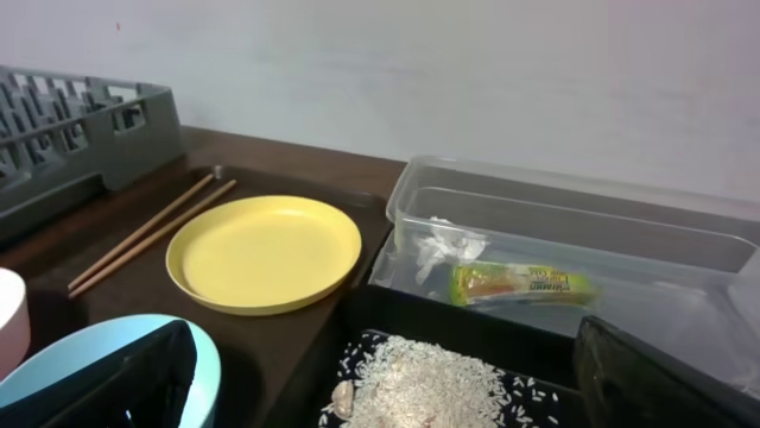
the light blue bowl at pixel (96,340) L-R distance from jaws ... left by 17.9 cm
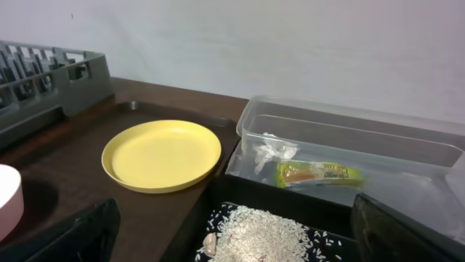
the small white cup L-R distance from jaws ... left by 24.0 cm
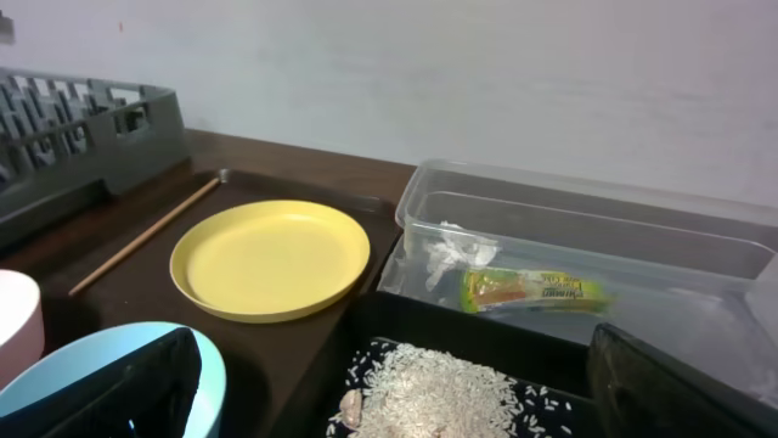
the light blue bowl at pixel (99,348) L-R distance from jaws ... left by 17.9 cm
